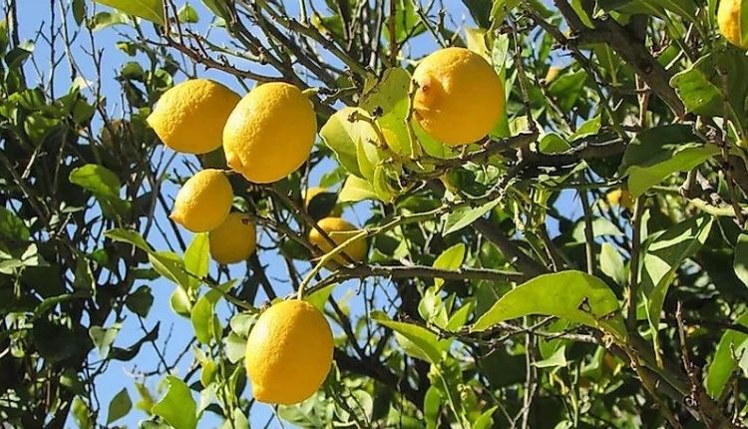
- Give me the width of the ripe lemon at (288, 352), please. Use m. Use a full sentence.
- For the ripe lemon at (288, 352), the width is 0.07 m.
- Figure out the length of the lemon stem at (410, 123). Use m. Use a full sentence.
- The object referred to as the lemon stem at (410, 123) is roughly 0.06 m long.
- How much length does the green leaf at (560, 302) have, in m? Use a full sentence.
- Along its longest axis, the green leaf at (560, 302) measures 0.11 m.
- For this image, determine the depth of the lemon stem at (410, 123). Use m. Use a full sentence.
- Seen from the camera, the lemon stem at (410, 123) lies at a depth of 1.24 m.
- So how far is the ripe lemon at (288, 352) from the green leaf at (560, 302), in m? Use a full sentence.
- The ripe lemon at (288, 352) and the green leaf at (560, 302) are 0.22 m apart.
